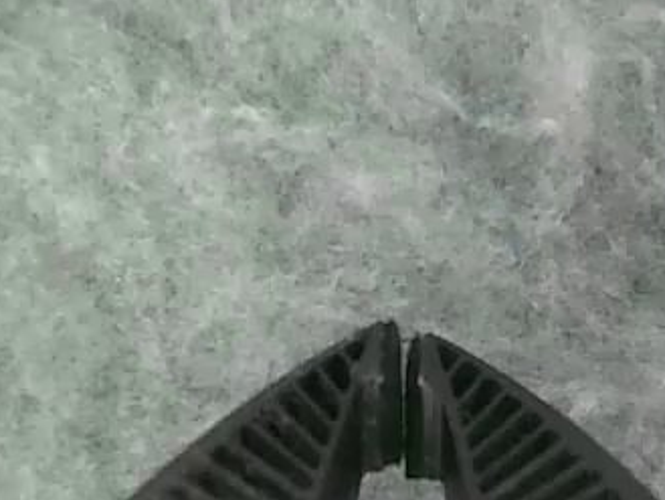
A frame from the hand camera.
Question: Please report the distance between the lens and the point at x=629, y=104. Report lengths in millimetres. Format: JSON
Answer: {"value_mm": 152}

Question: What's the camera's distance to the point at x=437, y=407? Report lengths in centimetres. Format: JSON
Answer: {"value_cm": 11.4}

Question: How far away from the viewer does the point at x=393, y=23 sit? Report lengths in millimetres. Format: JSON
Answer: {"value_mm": 145}

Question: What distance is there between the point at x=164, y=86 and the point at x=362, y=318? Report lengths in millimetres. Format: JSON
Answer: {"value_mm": 45}

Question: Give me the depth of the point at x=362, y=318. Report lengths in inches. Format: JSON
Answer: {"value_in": 5.6}

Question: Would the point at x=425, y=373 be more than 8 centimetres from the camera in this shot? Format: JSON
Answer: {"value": true}

